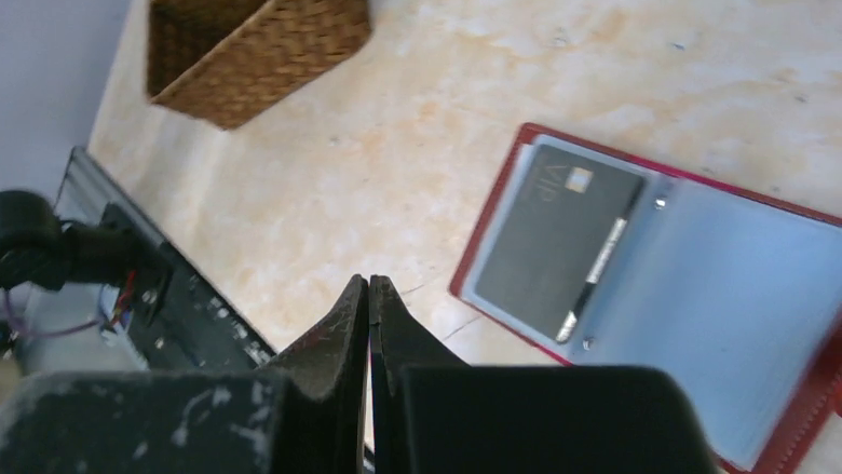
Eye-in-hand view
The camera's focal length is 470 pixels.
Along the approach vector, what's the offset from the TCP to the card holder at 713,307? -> About 11 millimetres.
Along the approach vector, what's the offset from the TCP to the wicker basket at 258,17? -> About 211 millimetres.
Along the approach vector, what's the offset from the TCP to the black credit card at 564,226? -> About 61 millimetres.
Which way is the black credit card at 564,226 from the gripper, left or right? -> Right.
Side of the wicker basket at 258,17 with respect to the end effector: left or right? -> Left.
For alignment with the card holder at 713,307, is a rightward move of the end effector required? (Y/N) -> Y.
